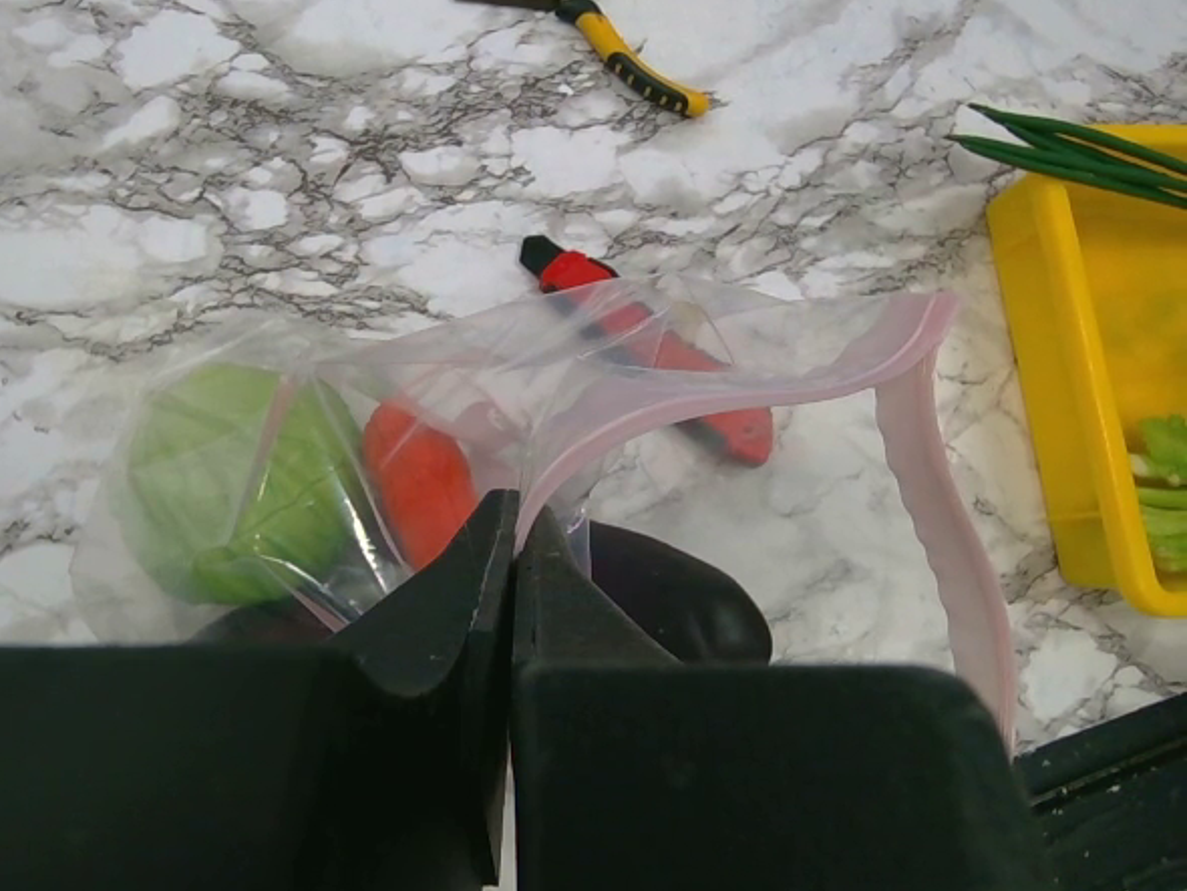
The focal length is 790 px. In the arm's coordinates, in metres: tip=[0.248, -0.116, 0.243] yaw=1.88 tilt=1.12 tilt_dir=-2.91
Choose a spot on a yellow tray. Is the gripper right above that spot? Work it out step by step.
Yellow tray: pixel (1073, 244)
Spot straight below the gripper: (456, 577)
Offset right in the picture ≈ 0.296 m
Offset up in the picture ≈ 0.160 m
Picture right, in the arm's axes = (cos(yaw), sin(yaw)) = (cos(1.88), sin(1.88)) = (-0.304, 0.953)
Picture up, in the arm's axes = (-sin(yaw), cos(yaw)) = (-0.953, -0.304)
Move = offset right × picture right + offset up × picture up = 0.296 × (-0.304, 0.953) + 0.160 × (-0.953, -0.304) = (-0.242, 0.233) m
Target = tip + move = (0.248, -0.116) + (-0.242, 0.233) = (0.006, 0.117) m
Length of the move = √((-0.242)² + 0.233²) = 0.336 m
Lined up (within 0.02 m)? 0.336 ≥ 0.02, so no
